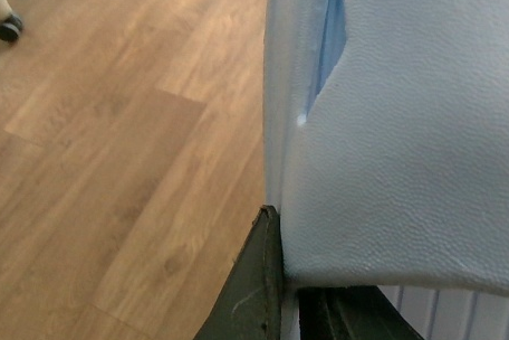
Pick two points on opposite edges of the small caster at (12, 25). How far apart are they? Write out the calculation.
True size ≈ 5.7 cm
Endpoints: (0, 38), (20, 18)
Apparent size = sqrt((20 - 0)^2 + (38 - 18)^2) = 28 px
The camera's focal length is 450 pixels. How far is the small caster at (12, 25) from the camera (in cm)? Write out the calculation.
Distance = focal length * true size / apparent size = 450 * 5.7 / 28 = 91.6 cm
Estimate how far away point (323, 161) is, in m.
0.070
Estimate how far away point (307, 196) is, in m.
0.072
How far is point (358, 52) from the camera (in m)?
0.069
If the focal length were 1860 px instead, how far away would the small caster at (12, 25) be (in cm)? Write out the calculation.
Distance = focal length * true size / apparent size = 1860 * 5.7 / 28 = 378.6 cm
